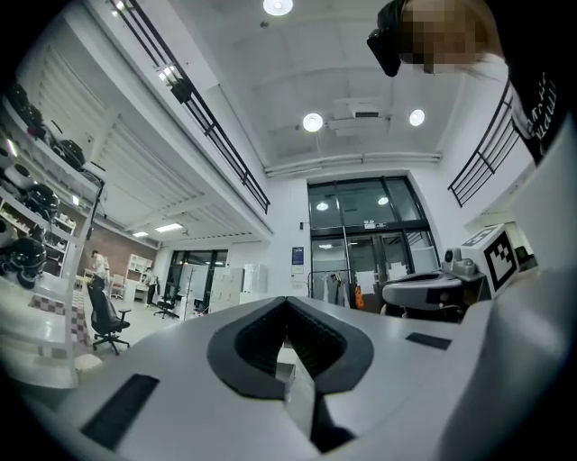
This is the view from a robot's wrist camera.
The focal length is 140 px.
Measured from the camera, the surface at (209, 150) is 150.5 centimeters away.
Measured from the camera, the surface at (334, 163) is 389.8 centimeters away.
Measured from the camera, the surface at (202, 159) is 150.5 centimeters away.
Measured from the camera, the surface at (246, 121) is 287.7 centimeters away.
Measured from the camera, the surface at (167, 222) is 310.0 centimeters away.
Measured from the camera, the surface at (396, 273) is 266.6 centimeters away.
